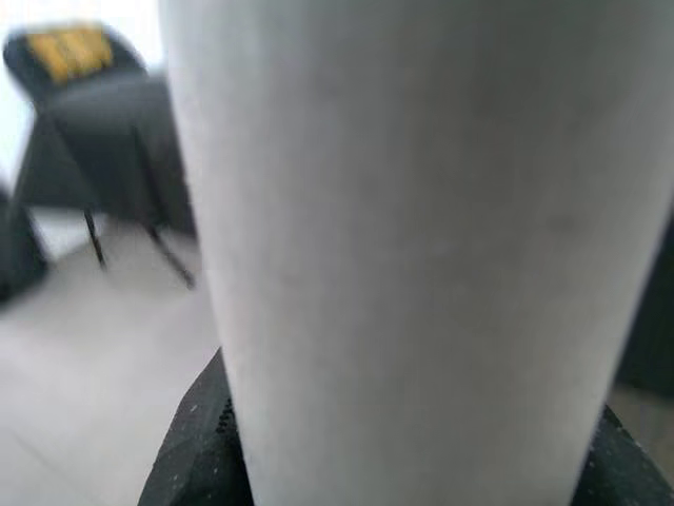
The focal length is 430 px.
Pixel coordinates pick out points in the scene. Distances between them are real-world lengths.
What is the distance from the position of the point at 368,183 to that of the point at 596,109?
22 millimetres

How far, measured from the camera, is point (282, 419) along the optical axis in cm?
5.3

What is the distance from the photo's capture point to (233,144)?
0.141ft

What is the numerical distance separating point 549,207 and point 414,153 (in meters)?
0.014

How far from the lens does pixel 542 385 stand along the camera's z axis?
4.8cm

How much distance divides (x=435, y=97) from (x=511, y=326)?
0.080 ft

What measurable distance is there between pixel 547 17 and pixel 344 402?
42 millimetres

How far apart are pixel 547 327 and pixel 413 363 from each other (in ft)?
0.048

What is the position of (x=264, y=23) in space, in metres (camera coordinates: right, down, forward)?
(-0.007, -0.021, 0.039)

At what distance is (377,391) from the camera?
0.047 meters

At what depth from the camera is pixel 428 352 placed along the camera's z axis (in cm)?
4.5

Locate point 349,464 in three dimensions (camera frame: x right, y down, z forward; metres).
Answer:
(0.001, 0.026, 0.051)

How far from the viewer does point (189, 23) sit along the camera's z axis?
0.041 metres

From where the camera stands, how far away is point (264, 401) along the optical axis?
53 millimetres

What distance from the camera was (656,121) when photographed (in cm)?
4.1

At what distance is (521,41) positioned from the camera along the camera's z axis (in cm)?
3.7

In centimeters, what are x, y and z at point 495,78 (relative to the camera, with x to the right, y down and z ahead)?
(1.4, -1.5, 3.7)
